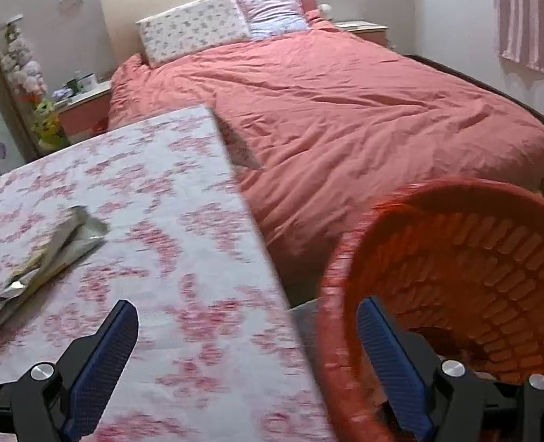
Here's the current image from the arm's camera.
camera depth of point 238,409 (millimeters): 154
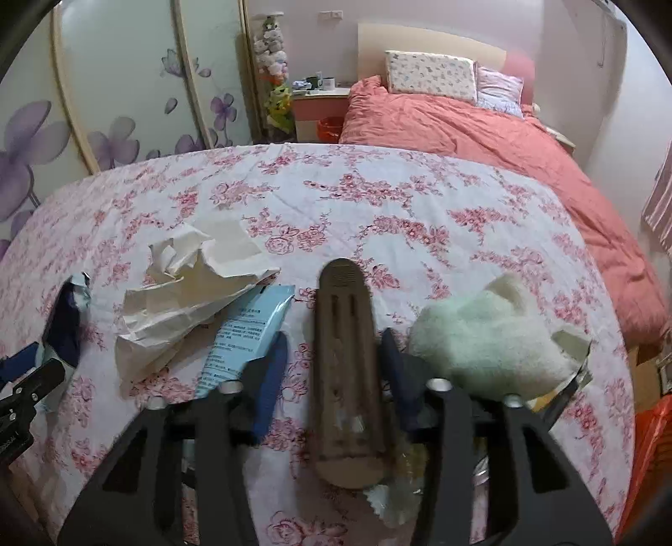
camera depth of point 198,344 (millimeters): 126
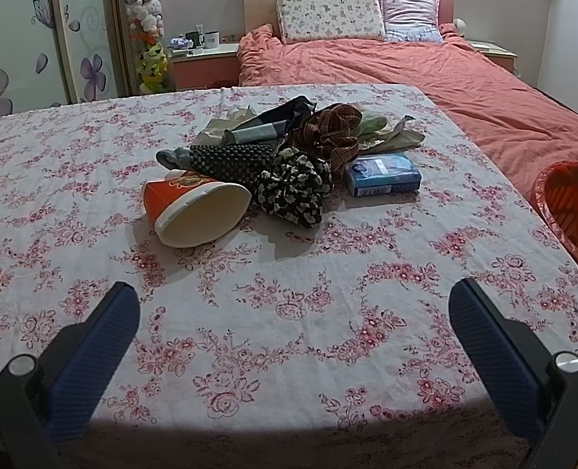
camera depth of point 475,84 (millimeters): 1467
